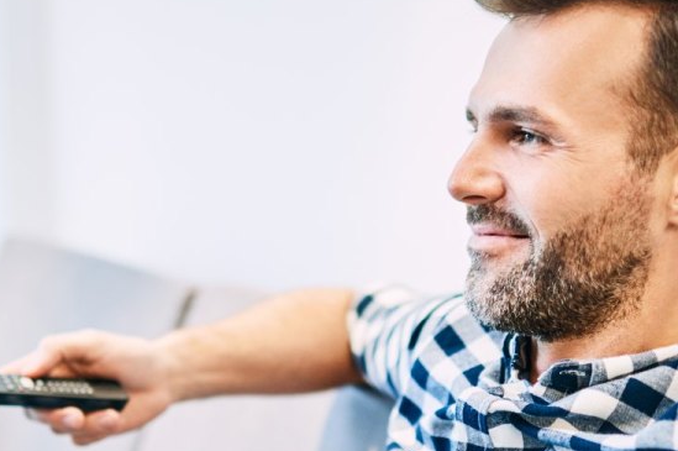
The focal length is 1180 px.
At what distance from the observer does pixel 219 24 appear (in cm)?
205

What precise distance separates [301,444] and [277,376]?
4.4 inches

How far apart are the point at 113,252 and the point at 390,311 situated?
54.4 inches

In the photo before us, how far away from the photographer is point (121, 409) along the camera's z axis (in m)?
1.21

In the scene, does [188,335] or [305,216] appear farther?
[305,216]

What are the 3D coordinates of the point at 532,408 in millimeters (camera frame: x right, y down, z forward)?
(151, 142, 915)

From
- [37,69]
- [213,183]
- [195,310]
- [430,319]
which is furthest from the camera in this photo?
[37,69]

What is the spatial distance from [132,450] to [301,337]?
0.49 meters

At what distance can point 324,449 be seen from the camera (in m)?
1.30

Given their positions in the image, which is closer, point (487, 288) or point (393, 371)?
point (487, 288)

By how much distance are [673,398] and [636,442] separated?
0.06 metres

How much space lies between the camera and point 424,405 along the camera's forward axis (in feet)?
3.56

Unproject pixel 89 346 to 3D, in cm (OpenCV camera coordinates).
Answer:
(-26, 13, 122)

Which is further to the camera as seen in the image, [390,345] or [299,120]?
[299,120]

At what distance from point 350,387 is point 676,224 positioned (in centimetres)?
47

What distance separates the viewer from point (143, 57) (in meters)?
2.31

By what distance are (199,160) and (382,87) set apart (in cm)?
59

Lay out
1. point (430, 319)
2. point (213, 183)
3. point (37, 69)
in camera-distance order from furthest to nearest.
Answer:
point (37, 69), point (213, 183), point (430, 319)

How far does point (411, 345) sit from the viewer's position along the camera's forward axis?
45.3 inches

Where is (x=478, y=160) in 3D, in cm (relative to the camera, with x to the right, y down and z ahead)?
(12, -5, 101)

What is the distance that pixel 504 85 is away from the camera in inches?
39.5

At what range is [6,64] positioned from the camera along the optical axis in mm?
2812

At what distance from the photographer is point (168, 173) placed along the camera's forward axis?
2238mm
